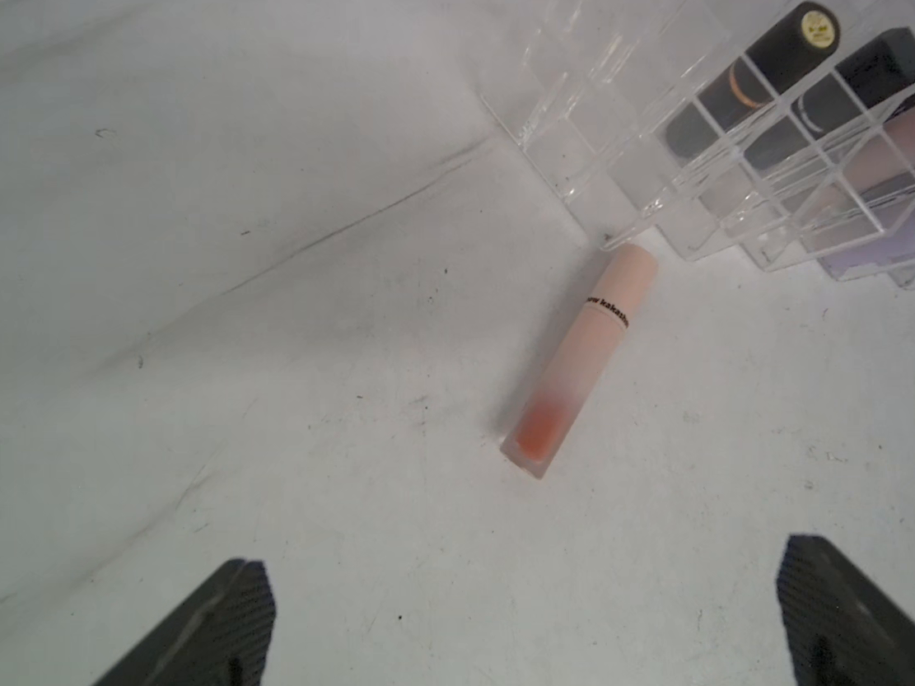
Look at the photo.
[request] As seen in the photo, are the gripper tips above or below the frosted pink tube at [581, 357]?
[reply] Below
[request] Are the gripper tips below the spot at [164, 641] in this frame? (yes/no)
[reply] No
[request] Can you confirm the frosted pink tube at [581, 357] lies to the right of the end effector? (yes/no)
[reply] Yes
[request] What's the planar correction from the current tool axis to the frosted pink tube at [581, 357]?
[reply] Right 3.4 cm, down 3.6 cm
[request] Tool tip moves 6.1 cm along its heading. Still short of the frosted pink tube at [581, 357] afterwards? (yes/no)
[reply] Yes
